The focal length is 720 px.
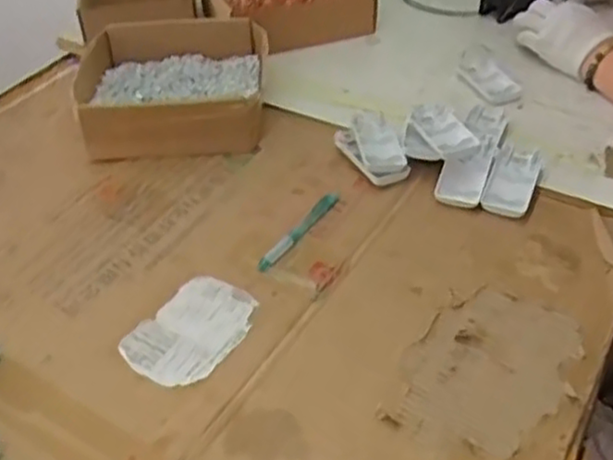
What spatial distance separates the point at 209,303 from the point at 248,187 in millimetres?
160

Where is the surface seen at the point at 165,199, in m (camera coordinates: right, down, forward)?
(-0.144, -0.032, 0.734)

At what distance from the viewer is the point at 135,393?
563 millimetres

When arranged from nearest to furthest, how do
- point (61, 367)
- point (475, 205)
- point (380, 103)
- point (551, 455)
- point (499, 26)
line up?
point (551, 455) → point (61, 367) → point (475, 205) → point (380, 103) → point (499, 26)

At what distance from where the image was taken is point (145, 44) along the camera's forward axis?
888mm

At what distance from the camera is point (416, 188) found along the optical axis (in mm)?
730

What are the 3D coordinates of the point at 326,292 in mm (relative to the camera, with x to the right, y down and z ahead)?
(18, 55, 634)

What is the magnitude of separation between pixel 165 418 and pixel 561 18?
64.4cm

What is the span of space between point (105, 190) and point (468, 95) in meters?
0.429

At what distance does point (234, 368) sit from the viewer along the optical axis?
1.897 ft

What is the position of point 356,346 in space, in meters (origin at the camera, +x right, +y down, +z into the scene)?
(0.041, 0.096, 0.594)

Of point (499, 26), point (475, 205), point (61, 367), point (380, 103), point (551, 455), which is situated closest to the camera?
point (551, 455)

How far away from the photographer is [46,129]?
0.853 meters

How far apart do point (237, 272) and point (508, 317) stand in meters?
0.242

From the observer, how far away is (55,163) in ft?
2.625

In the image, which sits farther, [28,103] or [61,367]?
[28,103]

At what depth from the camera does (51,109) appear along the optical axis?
888mm

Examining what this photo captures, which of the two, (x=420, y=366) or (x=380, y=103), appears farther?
(x=380, y=103)

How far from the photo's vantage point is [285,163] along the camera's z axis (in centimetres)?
77.5

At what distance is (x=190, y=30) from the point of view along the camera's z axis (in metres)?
0.883

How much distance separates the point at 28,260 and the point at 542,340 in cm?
47.0

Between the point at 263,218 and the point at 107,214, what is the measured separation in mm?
158

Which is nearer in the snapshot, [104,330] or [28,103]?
[104,330]
